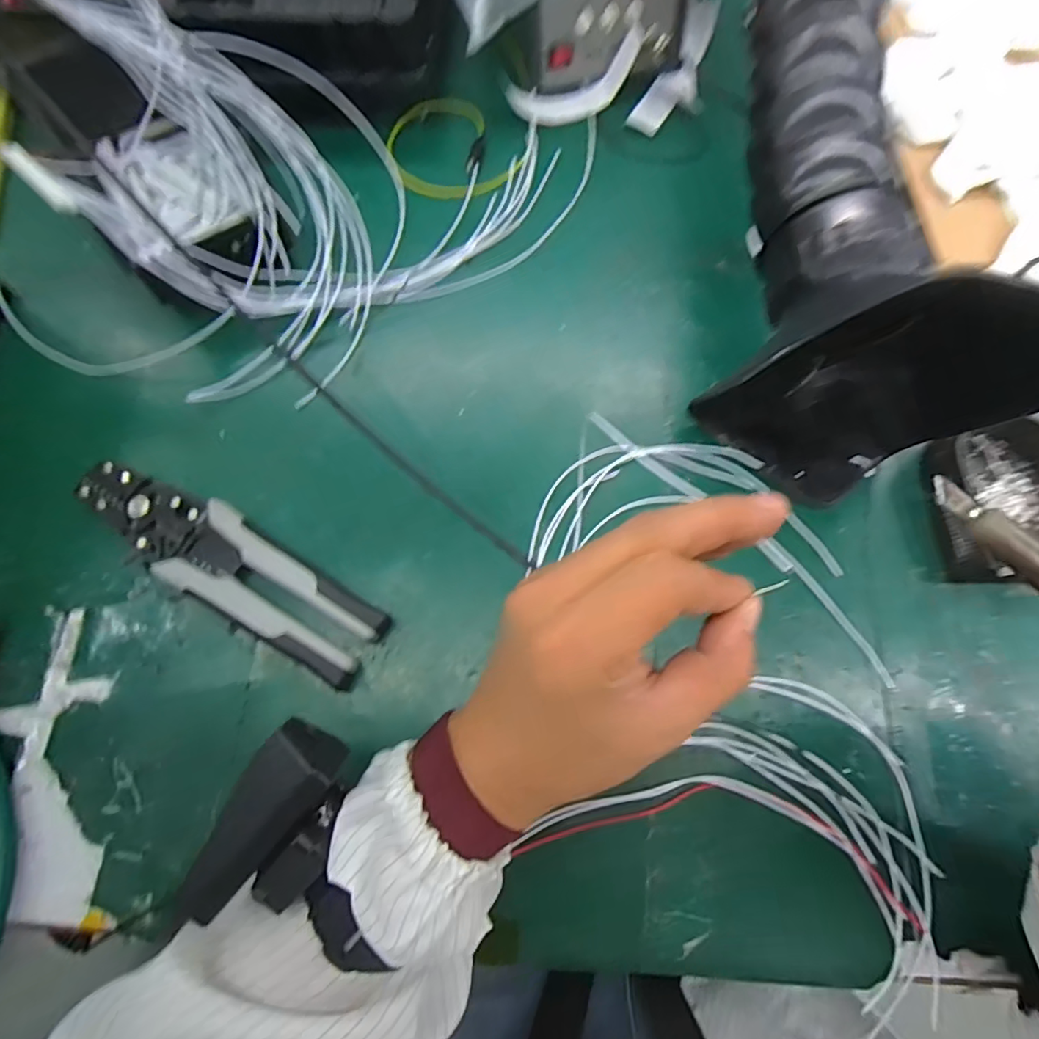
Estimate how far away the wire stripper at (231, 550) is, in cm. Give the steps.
Opposite edges: (80, 479), (359, 665)
Actual span ~ 19.0 cm
Apparent span = sqrt((359 - 80)**2 + (665 - 479)**2) = 335 px
Focal length ~ 560 px
Depth = focal length * actual span / apparent span = 560 * 19.0 / 335 = 31.8 cm
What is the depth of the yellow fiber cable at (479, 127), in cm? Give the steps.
Opposite edges: (398, 165), (514, 165)
Actual span ~ 9.2 cm
Apparent span = 514 - 398 = 116 px
Depth = focal length * actual span / apparent span = 560 * 9.2 / 116 = 44.4 cm
